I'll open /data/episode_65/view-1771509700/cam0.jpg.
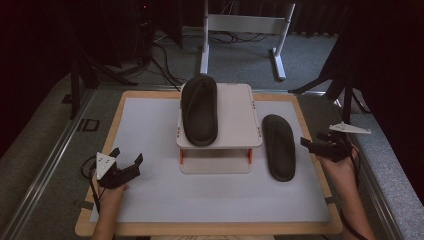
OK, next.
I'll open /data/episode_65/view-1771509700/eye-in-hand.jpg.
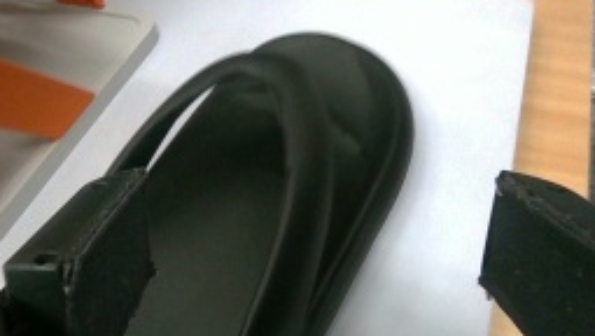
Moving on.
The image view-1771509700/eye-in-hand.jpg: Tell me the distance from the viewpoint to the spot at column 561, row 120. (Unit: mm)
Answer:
304 mm
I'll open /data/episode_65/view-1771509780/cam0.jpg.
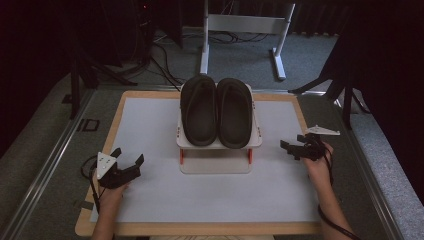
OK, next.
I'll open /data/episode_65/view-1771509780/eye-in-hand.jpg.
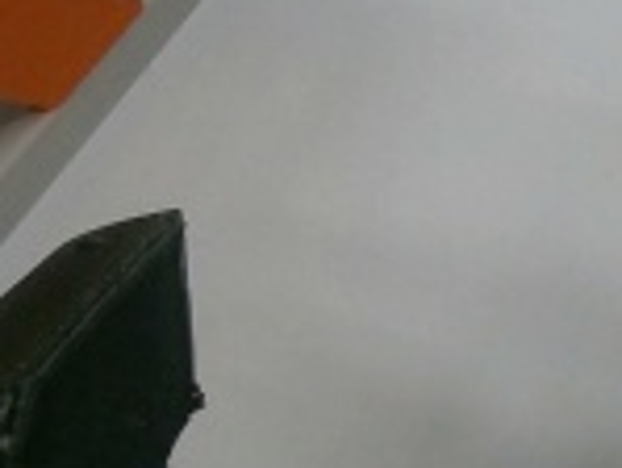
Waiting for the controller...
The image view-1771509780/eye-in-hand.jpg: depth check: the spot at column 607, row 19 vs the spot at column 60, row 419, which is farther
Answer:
The spot at column 607, row 19
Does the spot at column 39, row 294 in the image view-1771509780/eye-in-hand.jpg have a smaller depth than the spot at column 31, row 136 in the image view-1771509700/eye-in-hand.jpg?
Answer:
Yes
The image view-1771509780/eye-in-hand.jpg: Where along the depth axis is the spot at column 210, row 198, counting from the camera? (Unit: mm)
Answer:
202 mm
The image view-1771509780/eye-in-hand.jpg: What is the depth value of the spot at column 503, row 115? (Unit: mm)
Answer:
196 mm
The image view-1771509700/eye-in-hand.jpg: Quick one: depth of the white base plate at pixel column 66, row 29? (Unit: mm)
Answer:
334 mm
